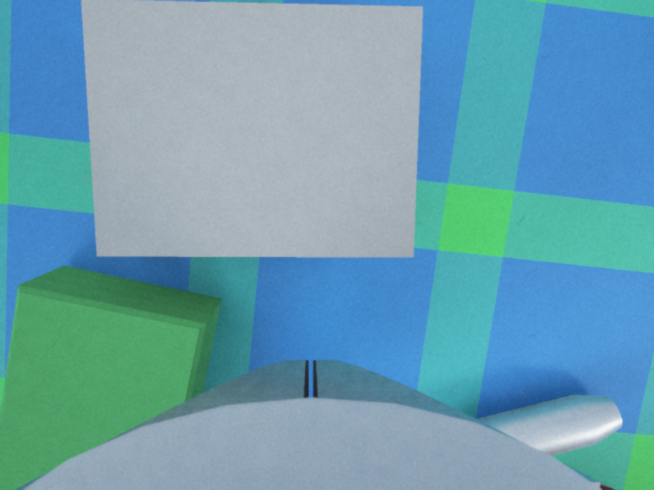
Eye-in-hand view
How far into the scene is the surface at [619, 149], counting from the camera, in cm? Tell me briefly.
Approximately 12.0cm.
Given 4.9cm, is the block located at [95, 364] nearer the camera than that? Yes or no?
no
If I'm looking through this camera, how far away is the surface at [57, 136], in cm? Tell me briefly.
Close to 11.5cm.
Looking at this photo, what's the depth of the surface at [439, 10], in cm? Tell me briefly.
Looks like 11.4cm.
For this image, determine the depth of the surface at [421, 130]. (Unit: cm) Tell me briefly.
Estimated at 11.8cm.
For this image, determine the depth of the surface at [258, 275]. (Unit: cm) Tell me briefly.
It's about 12.2cm away.
